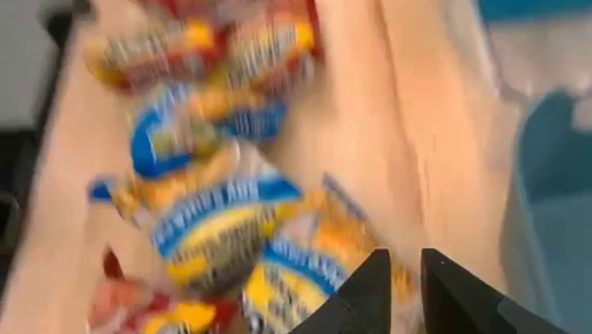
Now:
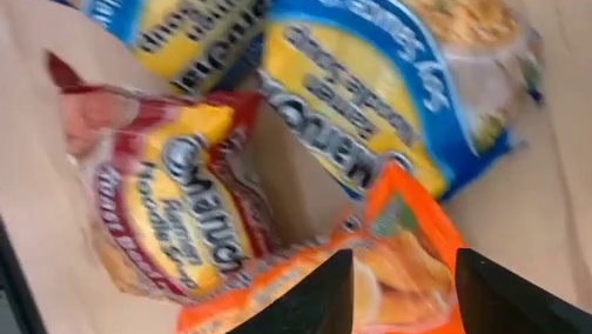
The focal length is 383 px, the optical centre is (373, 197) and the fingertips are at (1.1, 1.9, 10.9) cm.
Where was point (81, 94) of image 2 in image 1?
[117, 281]
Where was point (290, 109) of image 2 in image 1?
[255, 320]
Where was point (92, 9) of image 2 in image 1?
[152, 235]
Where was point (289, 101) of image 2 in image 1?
[255, 314]
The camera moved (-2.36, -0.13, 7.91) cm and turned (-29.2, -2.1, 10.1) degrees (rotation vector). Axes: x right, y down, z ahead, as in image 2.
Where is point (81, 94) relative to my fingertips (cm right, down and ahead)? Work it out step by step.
In image 1: (117, 281)
Lens distortion: small
Corrected for the turn = (117, 281) rotated by (29.2, 2.1, -10.1) degrees = (140, 125)
Parallax in x = 140 - 81 = 59 px
Pixels from centre = 140 - 373 = -233 px
Depth = (focal length × move right - pixels from centre × move ahead) / parallax = (383 × (-2.36) - (-233) × 7.91) / 59 = (-903.88 - (-1843.03)) / 59 = 939.15 / 59 = 15.9 cm
Right of the camera ≈ -12.3 cm
Down from the camera ≈ -4.3 cm
From the fingertips = (right, down, depth) - fingertips = (-12.3, -4.3, 15.9) - (1.1, 1.9, 10.9) = (-13.4, -6.2, 5.0) cm
Between the fingers? no
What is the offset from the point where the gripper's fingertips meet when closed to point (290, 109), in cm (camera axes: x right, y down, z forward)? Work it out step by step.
In image 1: (255, 320)
Lens distortion: small
Corrected for the turn = (255, 320) rotated by (29.2, 2.1, -10.1) degrees = (280, 137)
Parallax in y = 137 - 109 = 28 px
Pixels from centre = 137 - 197 = -60 px
Depth = (focal length × move down - pixels from centre × move ahead) / parallax = (383 × (-0.13) - (-60) × 7.91) / 28 = (-49.79 - (-474.6)) / 28 = 424.81 / 28 = 15.2 cm
Right of the camera = (x - centre x) × depth / focal length = (290 - 373) × 15.2 / 383 = -3.3 cm
Down from the camera = (y - centre y) × depth / focal length = (109 - 197) × 15.2 / 383 = -3.5 cm
From the fingertips = (right, down, depth) - fingertips = (-3.3, -3.5, 15.2) - (1.1, 1.9, 10.9) = (-4.4, -5.4, 4.3) cm
Between the fingers? no
